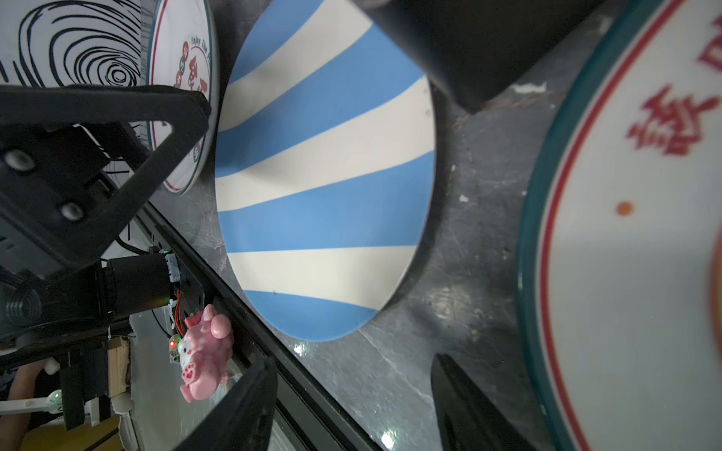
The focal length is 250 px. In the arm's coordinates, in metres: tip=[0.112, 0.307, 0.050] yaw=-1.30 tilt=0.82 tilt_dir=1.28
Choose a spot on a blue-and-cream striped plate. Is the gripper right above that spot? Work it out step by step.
Blue-and-cream striped plate: pixel (324, 176)
Spot straight below the gripper: (405, 329)
Offset right in the image ≈ -0.054 m
Offset up in the image ≈ 0.074 m
Image right, in the arm's axes = (cos(yaw), sin(yaw)) = (cos(-1.30), sin(-1.30)) = (0.267, -0.964)
Image up, in the arm's axes = (-sin(yaw), cos(yaw)) = (0.964, 0.267)
Move = offset right · image right + offset up · image up = -0.054 · (0.267, -0.964) + 0.074 · (0.964, 0.267) = (0.057, 0.072) m
Goal = tip + move = (0.112, 0.307) + (0.057, 0.072) = (0.169, 0.379) m
Length of the move = √(0.057² + 0.072²) = 0.092 m
Lined up (within 0.02 m)? 0.092 ≥ 0.02, so no
